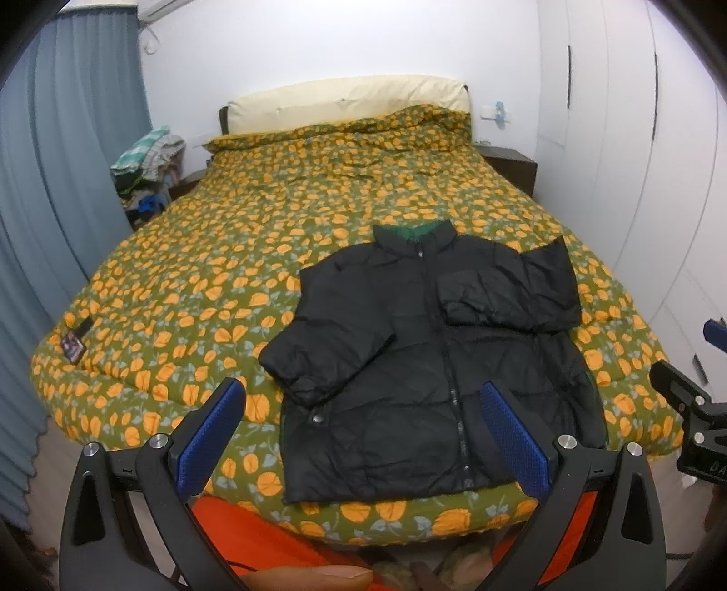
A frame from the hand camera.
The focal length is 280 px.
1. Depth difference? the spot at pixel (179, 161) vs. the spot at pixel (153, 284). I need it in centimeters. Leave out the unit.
108.4
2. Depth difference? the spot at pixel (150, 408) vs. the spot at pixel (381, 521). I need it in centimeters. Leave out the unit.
11.2
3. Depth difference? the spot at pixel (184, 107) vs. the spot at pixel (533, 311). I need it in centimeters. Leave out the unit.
103.3
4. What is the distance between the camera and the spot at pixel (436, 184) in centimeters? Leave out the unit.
103.6
